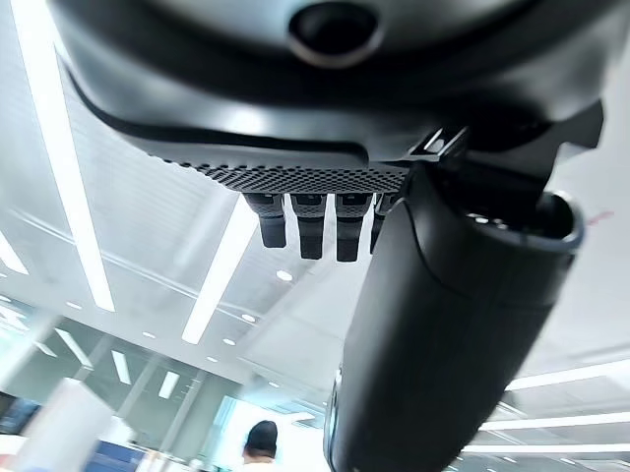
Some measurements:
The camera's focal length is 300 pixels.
I'd like to know how much farther the point at (275, 150) is than the point at (585, 16) from where the camera is.
2 cm.
Tell me how far it is between the point at (585, 16) and the point at (483, 342).
5 cm.
Checking: how far is the point at (275, 150) from the point at (373, 271)?
4 cm.
Now find how far the point at (381, 155) is from the point at (373, 314).
4 cm.
Under 10 cm from the camera, the point at (373, 314)? Yes or no?
Yes.
Which one is more distant from the lens: the point at (483, 342) or the point at (349, 433)?
The point at (349, 433).
What's the depth to the point at (373, 271)?
7 cm.
the depth at the point at (381, 155)?
6 cm.
